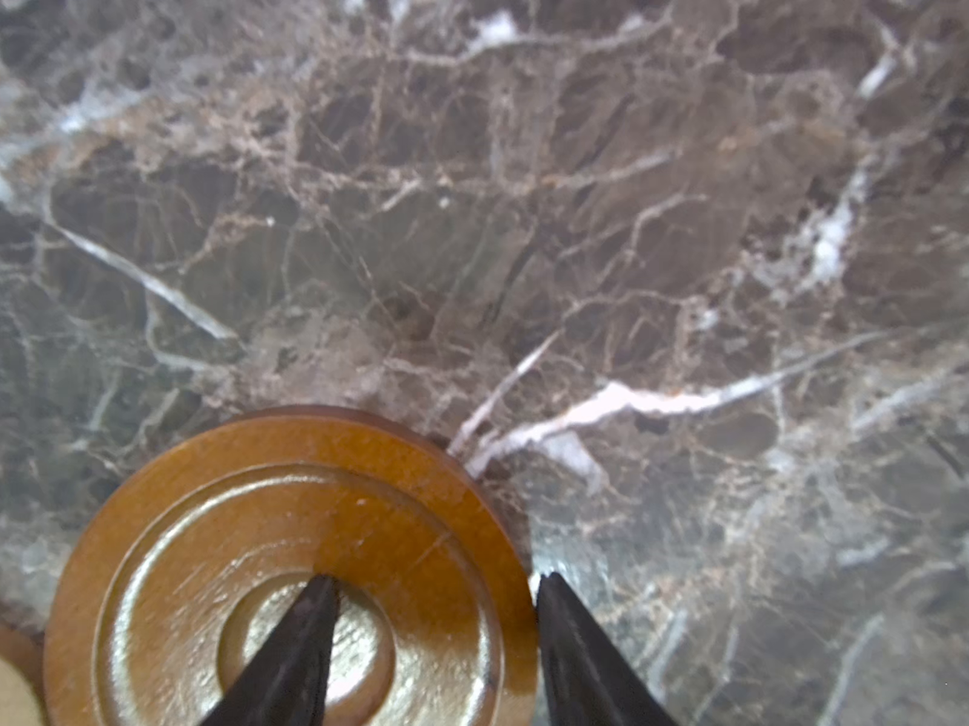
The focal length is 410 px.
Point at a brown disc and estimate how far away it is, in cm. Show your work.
Position in the image: (288, 566)
Opposite edges: (66, 566), (522, 566)
Size in the image = 522 - 66 = 456 px
Actual size: about 9.7 cm
Depth = focal length * actual size / size in the image = 410 * 9.7 / 456 = 8.7 cm
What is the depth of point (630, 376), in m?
0.102
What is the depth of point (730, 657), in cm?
11.0
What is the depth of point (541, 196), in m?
0.097
